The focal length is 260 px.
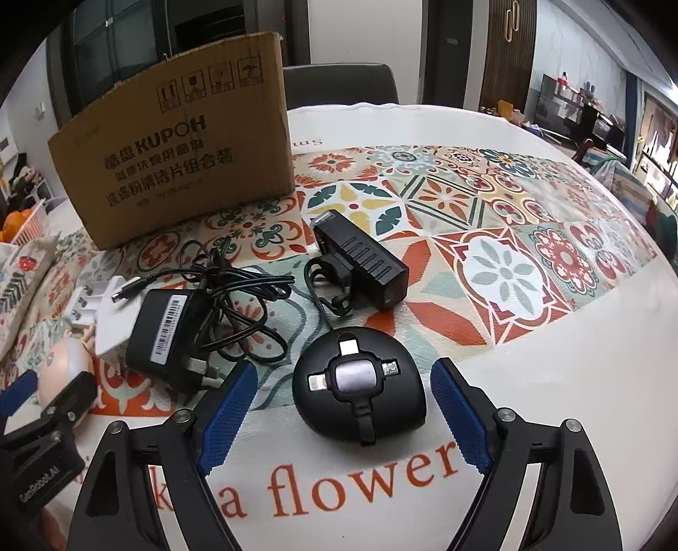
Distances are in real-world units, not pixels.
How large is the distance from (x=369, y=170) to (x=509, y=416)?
0.26m

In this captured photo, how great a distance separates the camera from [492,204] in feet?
0.72

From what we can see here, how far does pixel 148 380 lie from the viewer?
0.12 m

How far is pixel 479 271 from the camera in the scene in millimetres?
165

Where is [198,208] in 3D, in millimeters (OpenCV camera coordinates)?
(-129, -74, 199)

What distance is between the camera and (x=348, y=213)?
0.676ft

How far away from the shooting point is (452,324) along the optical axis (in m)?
0.14

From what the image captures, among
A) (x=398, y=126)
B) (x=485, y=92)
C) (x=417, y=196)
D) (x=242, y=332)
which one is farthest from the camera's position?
(x=485, y=92)

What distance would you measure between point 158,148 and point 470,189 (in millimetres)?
294

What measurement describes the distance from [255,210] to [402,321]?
15.8 centimetres

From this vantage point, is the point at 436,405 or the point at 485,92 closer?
the point at 436,405

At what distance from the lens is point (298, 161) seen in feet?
0.91

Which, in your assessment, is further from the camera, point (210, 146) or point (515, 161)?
point (515, 161)

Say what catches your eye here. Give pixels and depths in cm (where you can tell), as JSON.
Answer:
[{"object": "black rectangular adapter", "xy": [365, 263], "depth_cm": 13.4}, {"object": "dark chair", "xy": [339, 85], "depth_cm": 56.4}, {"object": "black power adapter", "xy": [163, 331], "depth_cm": 10.6}, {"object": "patterned cloth", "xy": [509, 271], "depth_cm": 16.5}, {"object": "black round cable hub", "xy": [360, 394]}]

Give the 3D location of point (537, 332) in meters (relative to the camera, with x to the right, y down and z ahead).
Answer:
(0.126, 0.026, 0.133)

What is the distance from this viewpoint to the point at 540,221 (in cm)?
20.8

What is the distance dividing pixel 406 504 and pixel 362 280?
0.374 feet

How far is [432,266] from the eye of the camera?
16.8cm
